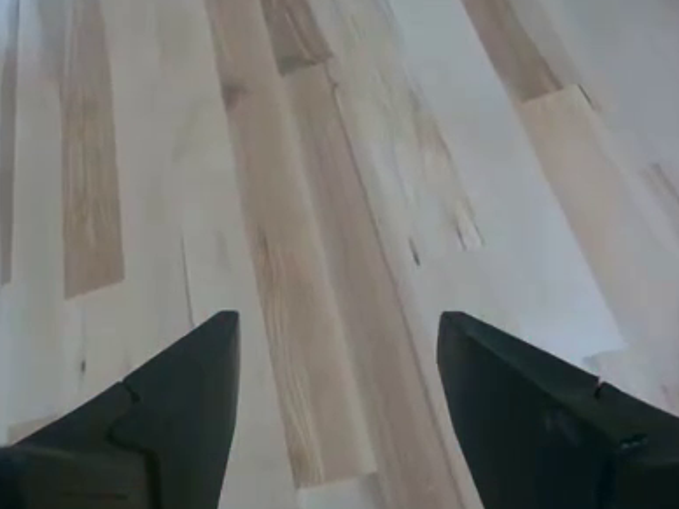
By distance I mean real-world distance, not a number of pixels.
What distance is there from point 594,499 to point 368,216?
0.918 feet

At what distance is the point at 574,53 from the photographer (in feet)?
1.147

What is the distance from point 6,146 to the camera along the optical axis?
429mm

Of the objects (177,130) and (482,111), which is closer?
(482,111)

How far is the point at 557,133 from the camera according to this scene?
1.094ft

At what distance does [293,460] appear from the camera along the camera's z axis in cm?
29.9

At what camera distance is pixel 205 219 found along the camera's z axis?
0.364m

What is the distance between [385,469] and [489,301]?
0.101 metres

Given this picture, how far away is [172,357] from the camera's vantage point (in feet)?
0.268

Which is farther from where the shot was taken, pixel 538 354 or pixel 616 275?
pixel 616 275

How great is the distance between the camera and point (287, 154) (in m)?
0.368

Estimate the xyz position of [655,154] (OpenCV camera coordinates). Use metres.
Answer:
(0.167, -0.053, 0.317)

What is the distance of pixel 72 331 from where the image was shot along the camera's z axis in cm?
35.5

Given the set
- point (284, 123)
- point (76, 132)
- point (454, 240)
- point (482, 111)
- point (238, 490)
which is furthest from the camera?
point (76, 132)

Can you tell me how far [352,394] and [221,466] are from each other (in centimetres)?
22.0

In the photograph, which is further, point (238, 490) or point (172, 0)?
point (172, 0)

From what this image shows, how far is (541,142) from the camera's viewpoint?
1.096ft

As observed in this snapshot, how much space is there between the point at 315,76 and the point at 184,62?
0.356ft

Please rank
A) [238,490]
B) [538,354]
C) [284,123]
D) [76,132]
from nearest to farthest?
[538,354] < [238,490] < [284,123] < [76,132]

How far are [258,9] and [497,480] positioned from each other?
409 millimetres

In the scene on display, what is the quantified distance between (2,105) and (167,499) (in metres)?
0.491

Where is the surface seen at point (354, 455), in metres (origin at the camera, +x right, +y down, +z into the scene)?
(0.007, 0.102, 0.294)

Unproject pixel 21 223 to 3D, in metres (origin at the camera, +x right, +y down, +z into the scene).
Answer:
(-0.233, -0.023, 0.397)
